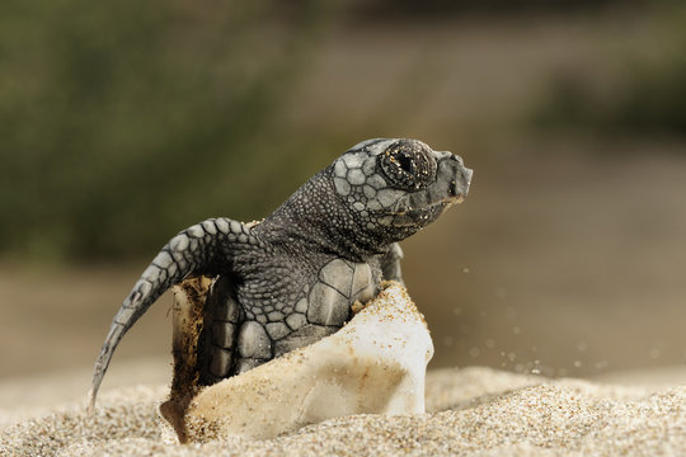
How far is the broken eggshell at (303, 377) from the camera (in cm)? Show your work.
Edges: (171, 352), (432, 357)
Physical span ~ 3.0 cm
Span in the image = sqrt((432 - 171)**2 + (357 - 352)**2) = 261 px
Focal length ~ 5470 px
Distance from the camera = focal length * physical span / span in the image = 5470 * 3.0 / 261 = 62.9 cm
